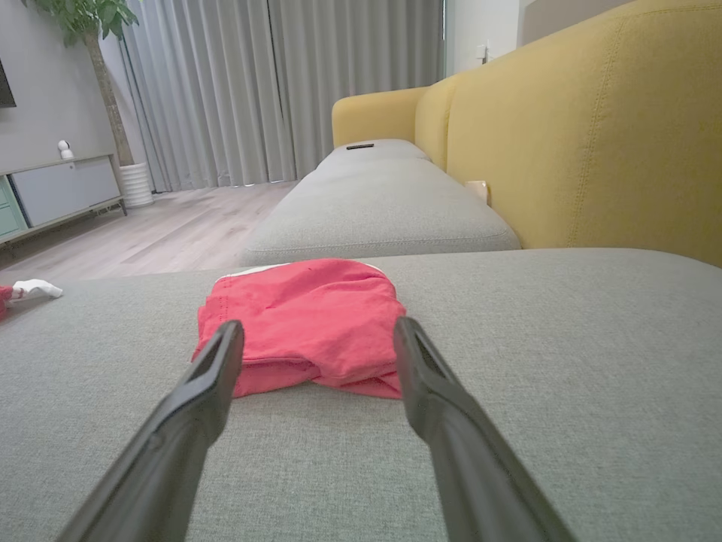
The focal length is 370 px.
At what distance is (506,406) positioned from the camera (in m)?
0.241

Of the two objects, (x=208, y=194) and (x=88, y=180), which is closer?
(x=88, y=180)

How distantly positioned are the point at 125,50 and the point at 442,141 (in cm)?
351.6

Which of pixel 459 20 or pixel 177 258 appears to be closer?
pixel 177 258

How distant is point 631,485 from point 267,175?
13.379ft

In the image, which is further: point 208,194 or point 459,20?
point 208,194

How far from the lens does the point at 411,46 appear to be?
3.508m

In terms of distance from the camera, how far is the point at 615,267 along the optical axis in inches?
17.45

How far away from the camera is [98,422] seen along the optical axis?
23.3 centimetres

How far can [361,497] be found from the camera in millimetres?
189

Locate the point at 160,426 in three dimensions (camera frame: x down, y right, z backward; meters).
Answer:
(0.030, -0.039, -0.065)

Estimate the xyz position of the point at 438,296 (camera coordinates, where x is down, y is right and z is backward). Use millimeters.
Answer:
(25, 75, -375)

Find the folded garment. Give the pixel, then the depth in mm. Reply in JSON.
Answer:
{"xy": [317, 328], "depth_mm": 259}

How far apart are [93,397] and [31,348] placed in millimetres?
140

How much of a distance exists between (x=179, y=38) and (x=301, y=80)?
4.033ft

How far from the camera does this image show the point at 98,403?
25.0 centimetres

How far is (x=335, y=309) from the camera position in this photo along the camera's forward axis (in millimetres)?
280

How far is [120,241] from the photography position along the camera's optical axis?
2176 mm
